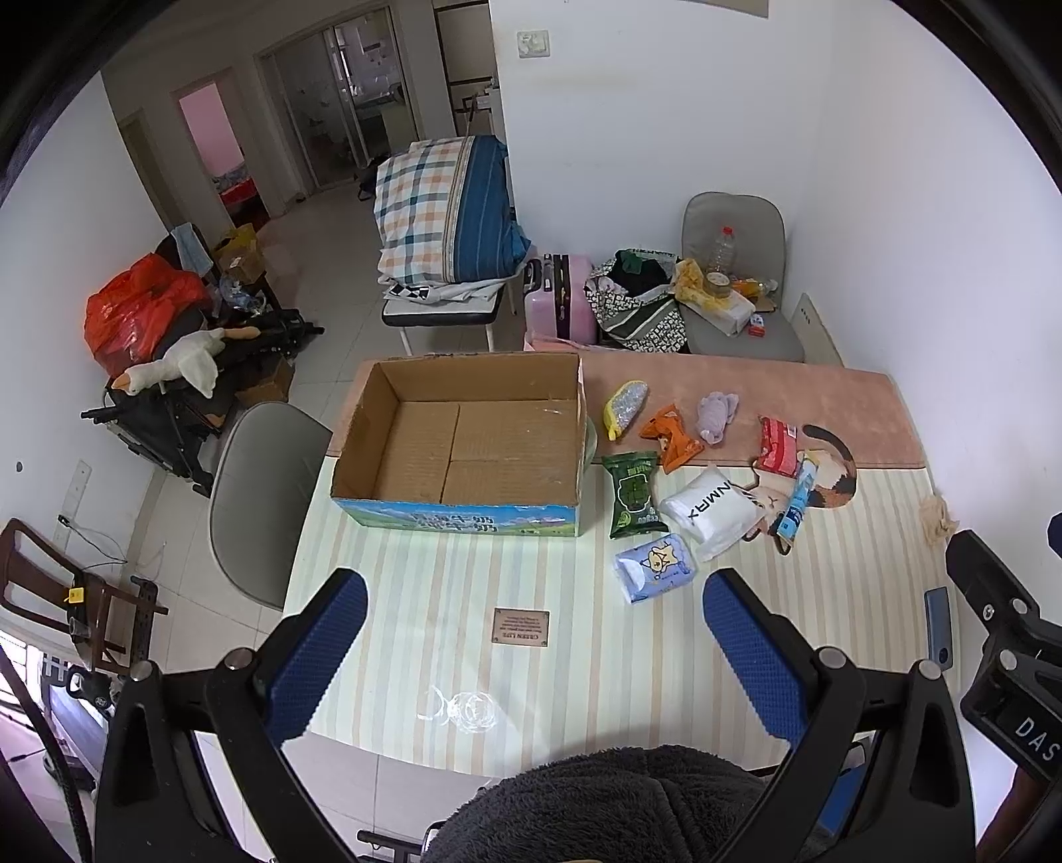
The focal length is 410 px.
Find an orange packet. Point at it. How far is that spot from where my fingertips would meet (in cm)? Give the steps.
Where the fingertips would meet: pixel (534, 554), depth: about 13.1 cm
Orange packet: pixel (670, 437), depth: about 58.6 cm
Forward = object depth - fingertip depth = 58.6 - 13.1 = 45.5 cm
Right of the fingertips: about 20.4 cm
Down from the fingertips: about -5.3 cm
Distance = sqrt(forward^2 + right^2 + down^2) = sqrt(45.5^2 + 20.4^2 + (-5.3)^2) = 50.1 cm
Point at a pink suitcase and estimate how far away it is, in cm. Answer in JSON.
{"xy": [560, 299], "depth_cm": 117.9}
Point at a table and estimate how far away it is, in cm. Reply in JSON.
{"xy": [597, 676], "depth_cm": 45.6}
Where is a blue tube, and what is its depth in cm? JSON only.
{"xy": [797, 497], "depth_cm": 52.7}
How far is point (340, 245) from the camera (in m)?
2.515
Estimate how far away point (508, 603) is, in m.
0.518
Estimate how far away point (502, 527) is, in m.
0.526
